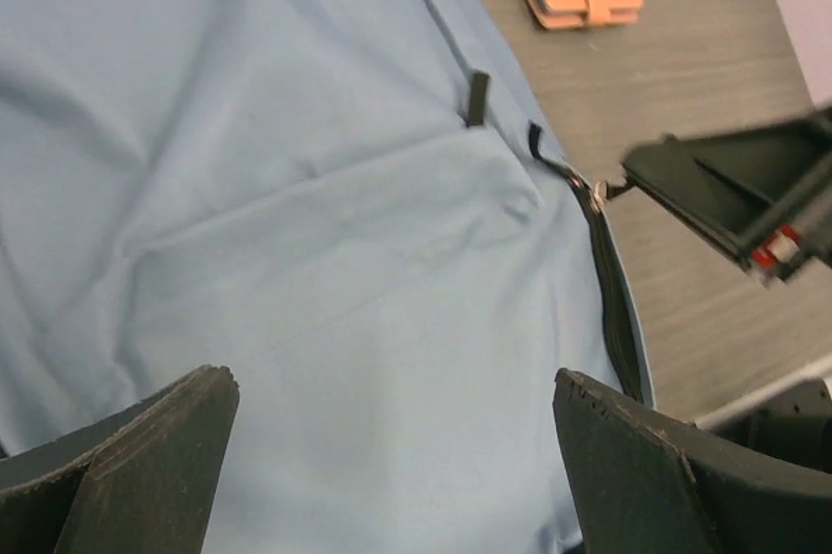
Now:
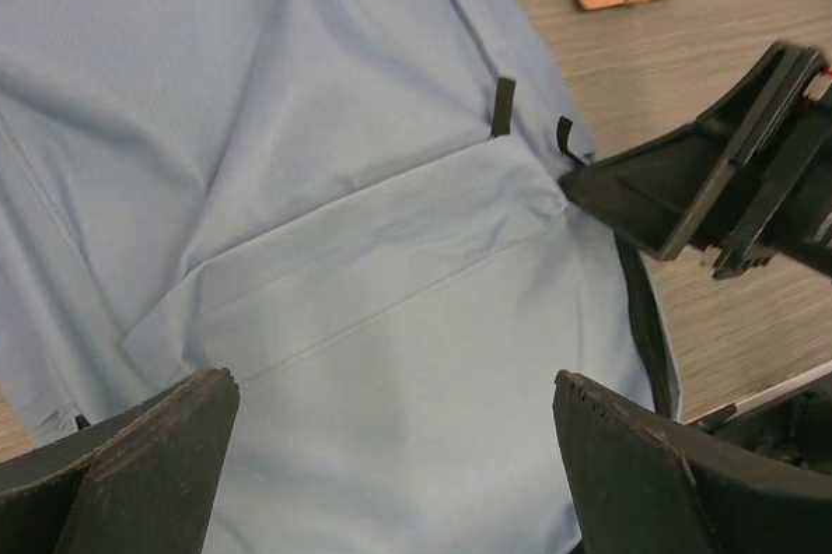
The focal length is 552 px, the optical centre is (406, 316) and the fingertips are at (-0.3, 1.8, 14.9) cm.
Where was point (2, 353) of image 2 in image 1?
out of view
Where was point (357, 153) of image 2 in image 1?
[320, 137]
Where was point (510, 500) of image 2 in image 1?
[482, 524]
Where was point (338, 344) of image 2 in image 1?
[295, 350]
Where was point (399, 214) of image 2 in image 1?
[366, 206]
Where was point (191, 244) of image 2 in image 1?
[128, 227]
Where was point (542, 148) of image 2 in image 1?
[514, 149]
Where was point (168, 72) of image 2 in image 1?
[110, 38]
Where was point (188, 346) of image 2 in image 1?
[120, 347]
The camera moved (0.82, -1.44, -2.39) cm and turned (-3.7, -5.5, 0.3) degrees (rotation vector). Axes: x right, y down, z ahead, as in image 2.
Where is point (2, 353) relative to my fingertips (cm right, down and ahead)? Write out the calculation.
Same point in image 1: out of view, so can't triangulate
Depth ≈ 22.9 cm
Right of the camera ≈ -17.0 cm
Down from the camera ≈ 1.6 cm
From the fingertips = (right, down, depth) − fingertips = (-17.0, 1.6, 22.9) − (-0.3, 1.8, 14.9) = (-16.7, -0.2, 8.0) cm
Between the fingers? no
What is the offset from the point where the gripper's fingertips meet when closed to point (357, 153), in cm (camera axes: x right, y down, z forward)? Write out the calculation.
Same point in image 1: (320, 137)
Lens distortion: small
Corrected for the turn = (320, 137) rotated by (3.7, 5.5, -0.3) degrees = (371, 99)
Shift in y = 99 − 153 = -54 px
Pixels from centre = 99 − 316 = -217 px
Depth = (focal length × move down − pixels from centre × move ahead) / shift = (552 × (-1.44) − (-217) × (-2.39)) / (-54) = (-794.88 − 518.63) / (-54) = -1313.51 / (-54) = 24.3 cm
Right of the camera = (x − centre x) × depth / focal length = (357 − 406) × 24.3 / 552 = -2.2 cm
Down from the camera = (y − centre y) × depth / focal length = (153 − 316) × 24.3 / 552 = -7.2 cm
From the fingertips = (right, down, depth) − fingertips = (-2.2, -7.2, 24.3) − (-0.3, 1.8, 14.9) = (-1.9, -9.0, 9.4) cm
Between the fingers? no
